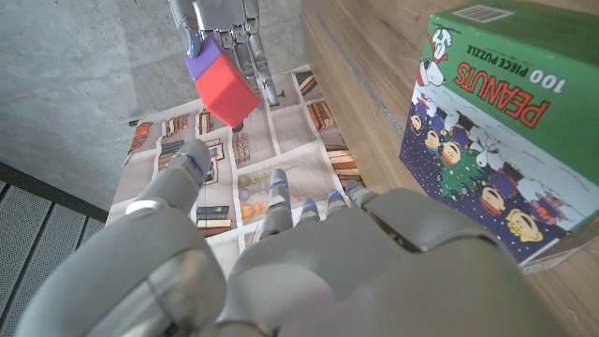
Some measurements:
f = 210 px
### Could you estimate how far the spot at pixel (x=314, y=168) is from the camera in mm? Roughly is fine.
672

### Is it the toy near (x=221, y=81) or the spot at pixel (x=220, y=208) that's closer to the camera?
toy near (x=221, y=81)

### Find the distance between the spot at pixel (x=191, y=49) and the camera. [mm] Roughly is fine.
208

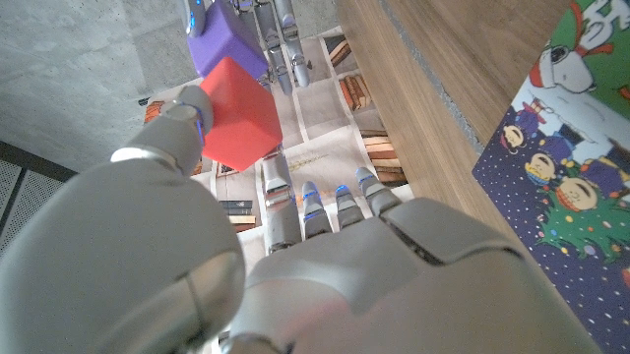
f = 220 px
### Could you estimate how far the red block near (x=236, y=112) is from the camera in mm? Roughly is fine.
125

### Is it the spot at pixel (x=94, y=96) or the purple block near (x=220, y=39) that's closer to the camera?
purple block near (x=220, y=39)

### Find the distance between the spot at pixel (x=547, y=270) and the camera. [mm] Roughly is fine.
167

